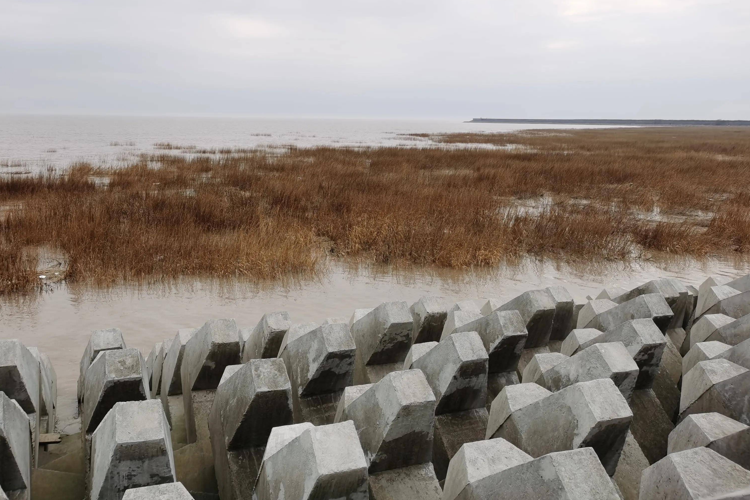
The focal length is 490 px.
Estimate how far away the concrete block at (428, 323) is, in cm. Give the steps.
Opposite edges: (429, 296), (429, 341)
Real span ≈ 27.8 cm
Apparent span = 341 - 296 = 45 px
Distance from the camera = focal length × real span / apparent span = 490 × 27.8 / 45 = 302.7 cm
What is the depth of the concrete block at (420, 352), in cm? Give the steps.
Opposite edges: (403, 369), (435, 341)
Real span ≈ 20.3 cm
Apparent span = √((435 - 403)² + (369 - 341)²) = 43 px
Distance from the camera = focal length × real span / apparent span = 490 × 20.3 / 43 = 231.3 cm
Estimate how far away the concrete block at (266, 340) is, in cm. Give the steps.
Opposite edges: (286, 311), (242, 362)
Real span ≈ 36.2 cm
Apparent span = √((286 - 242)² + (362 - 311)²) = 67 px
Distance from the camera = focal length × real span / apparent span = 490 × 36.2 / 67 = 264.7 cm
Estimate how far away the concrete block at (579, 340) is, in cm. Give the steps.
Opposite edges: (560, 352), (599, 330)
Real span ≈ 25.6 cm
Apparent span = √((599 - 560)² + (352 - 330)²) = 45 px
Distance from the camera = focal length × real span / apparent span = 490 × 25.6 / 45 = 278.8 cm
